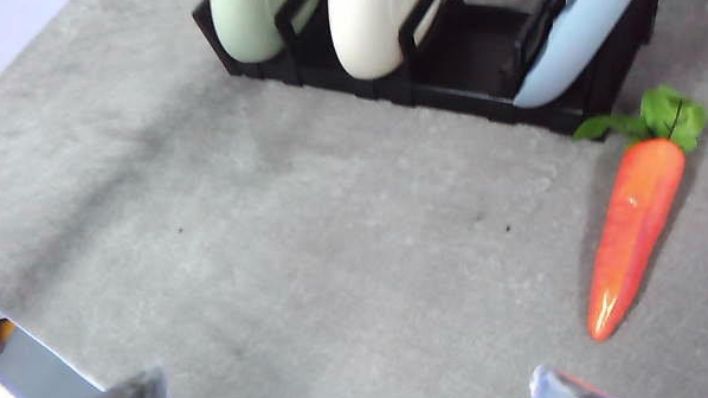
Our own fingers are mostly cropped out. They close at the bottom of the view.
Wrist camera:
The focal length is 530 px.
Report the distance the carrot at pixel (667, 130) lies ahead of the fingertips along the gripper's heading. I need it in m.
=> 0.265 metres
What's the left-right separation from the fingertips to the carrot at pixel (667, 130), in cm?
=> 21.6 centimetres to the right
